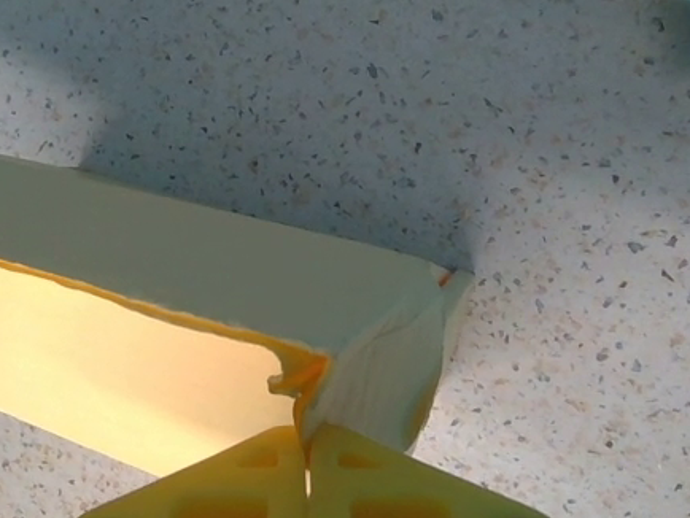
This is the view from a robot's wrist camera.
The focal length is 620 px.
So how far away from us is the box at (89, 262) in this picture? 10.8 centimetres.
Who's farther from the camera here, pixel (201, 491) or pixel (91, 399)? Pixel (91, 399).
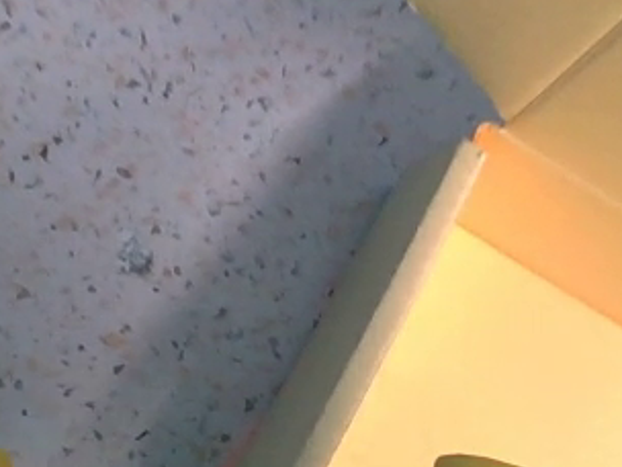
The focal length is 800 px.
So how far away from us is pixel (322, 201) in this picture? 18.6 centimetres.
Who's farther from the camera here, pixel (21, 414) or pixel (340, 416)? Pixel (21, 414).
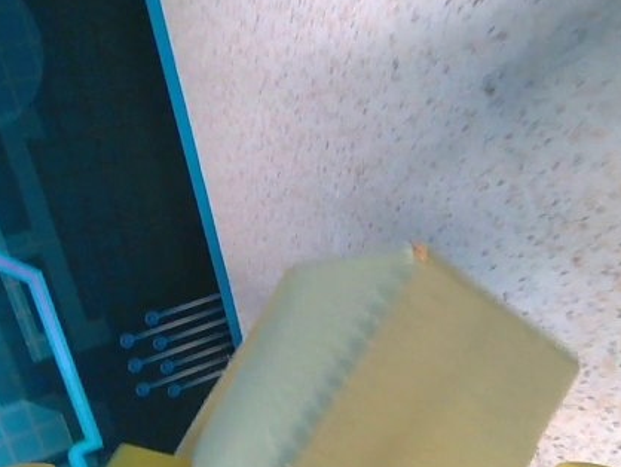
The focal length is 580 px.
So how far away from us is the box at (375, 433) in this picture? 9.6 centimetres.
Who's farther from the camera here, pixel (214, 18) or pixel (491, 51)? Pixel (214, 18).
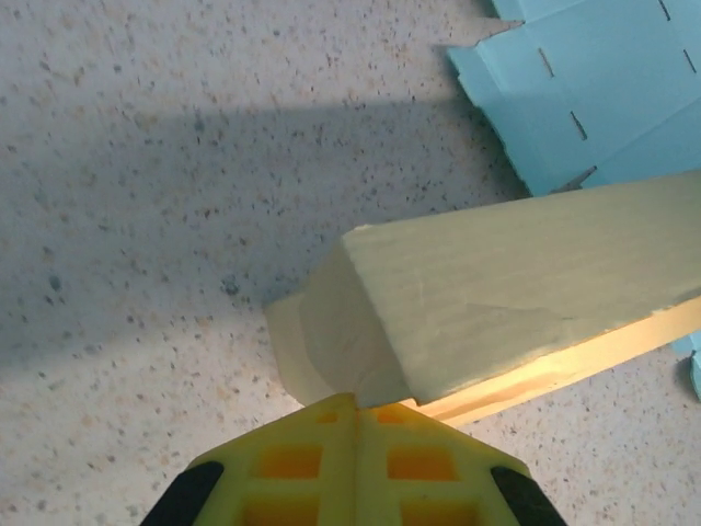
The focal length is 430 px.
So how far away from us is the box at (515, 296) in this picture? 9.3 centimetres.
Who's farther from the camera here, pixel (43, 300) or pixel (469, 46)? Pixel (469, 46).
